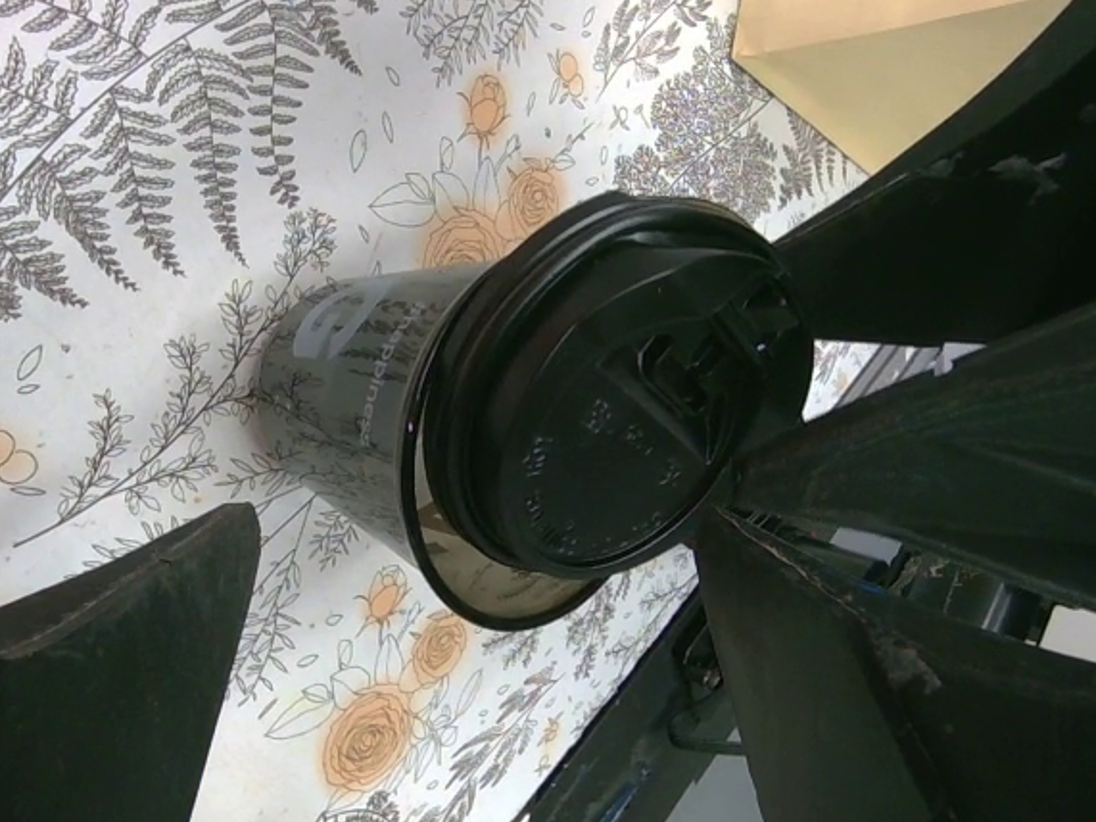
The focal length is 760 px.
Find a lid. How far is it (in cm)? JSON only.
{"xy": [617, 354], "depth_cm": 14.1}
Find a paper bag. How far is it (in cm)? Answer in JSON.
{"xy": [876, 50], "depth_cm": 31.8}
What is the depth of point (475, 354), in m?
0.136
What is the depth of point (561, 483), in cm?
14.6
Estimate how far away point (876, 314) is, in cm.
17.9
